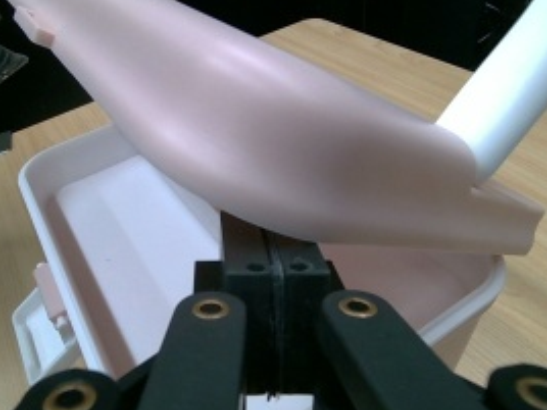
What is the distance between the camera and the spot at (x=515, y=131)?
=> 11.1 cm
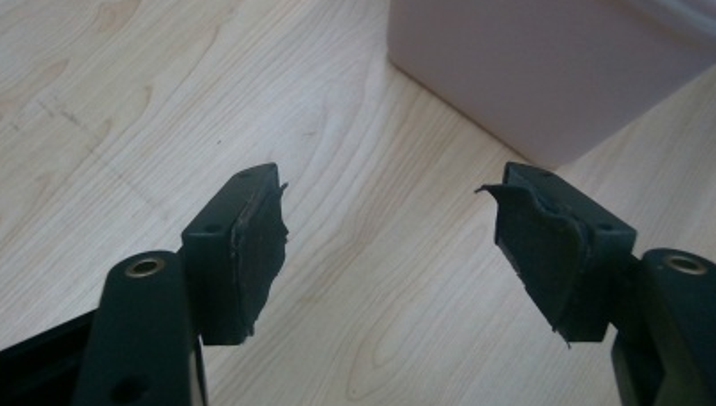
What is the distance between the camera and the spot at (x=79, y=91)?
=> 25.8 cm
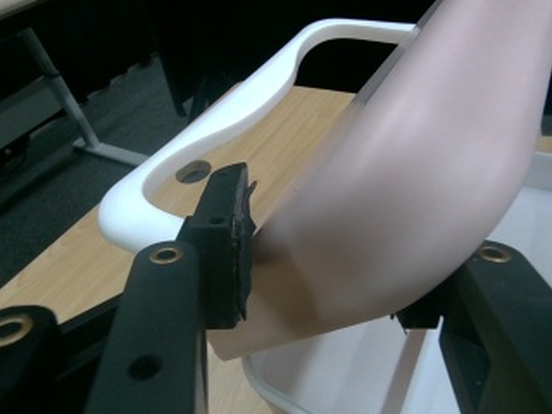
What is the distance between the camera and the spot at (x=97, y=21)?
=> 226.0 cm
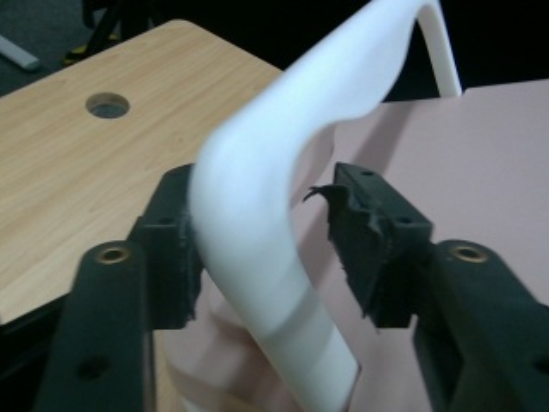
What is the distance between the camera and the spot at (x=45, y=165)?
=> 35.1 cm
